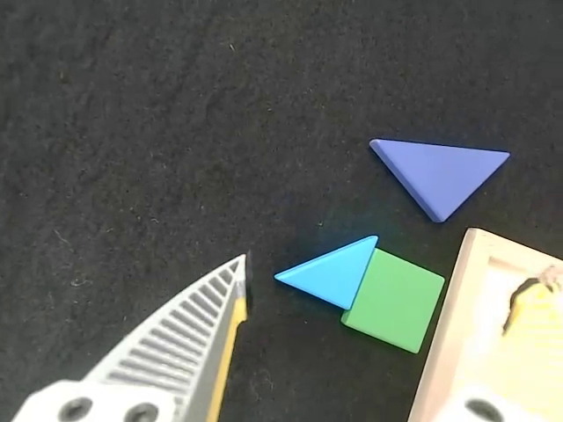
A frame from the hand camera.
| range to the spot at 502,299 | 7.2 inches |
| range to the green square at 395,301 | 6.6 inches |
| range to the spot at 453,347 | 7.0 inches |
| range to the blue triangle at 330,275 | 6.5 inches |
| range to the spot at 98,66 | 6.4 inches |
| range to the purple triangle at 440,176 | 6.9 inches |
